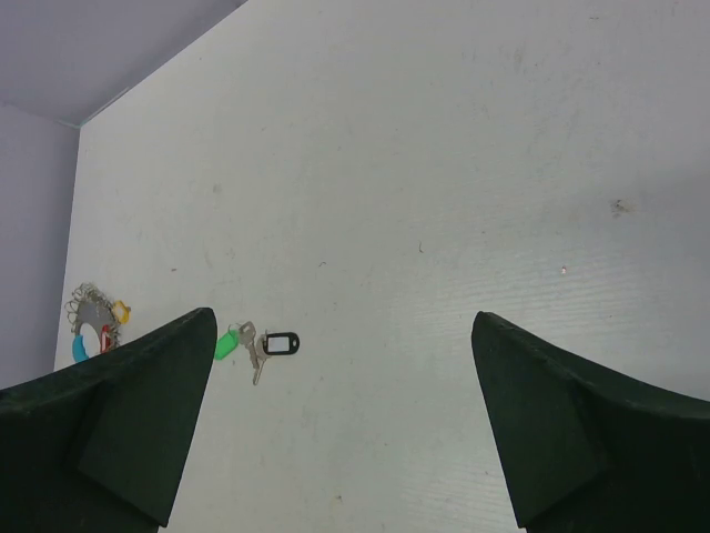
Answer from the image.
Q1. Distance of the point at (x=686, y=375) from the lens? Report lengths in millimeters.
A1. It's about 244 millimeters away.

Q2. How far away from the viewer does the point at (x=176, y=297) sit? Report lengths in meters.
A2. Roughly 0.579 meters.

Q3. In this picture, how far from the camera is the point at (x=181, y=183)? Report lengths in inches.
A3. About 24.4 inches from the camera.

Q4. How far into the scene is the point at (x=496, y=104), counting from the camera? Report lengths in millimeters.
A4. About 342 millimeters.

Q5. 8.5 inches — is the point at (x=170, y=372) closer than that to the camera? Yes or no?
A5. Yes.

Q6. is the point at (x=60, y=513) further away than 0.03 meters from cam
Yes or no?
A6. Yes.

